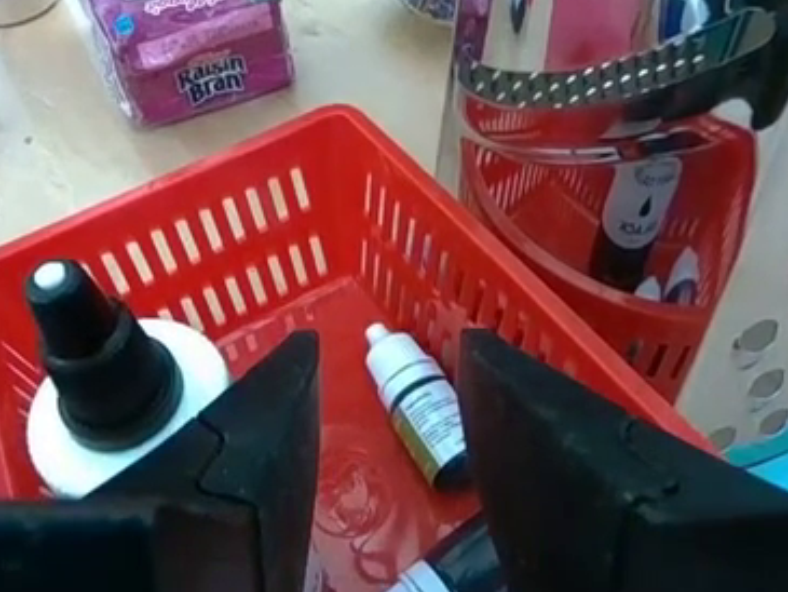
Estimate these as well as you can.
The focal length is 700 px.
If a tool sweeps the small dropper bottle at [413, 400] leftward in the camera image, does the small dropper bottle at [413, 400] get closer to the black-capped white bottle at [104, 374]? yes
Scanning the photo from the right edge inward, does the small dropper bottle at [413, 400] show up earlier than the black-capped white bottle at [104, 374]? yes
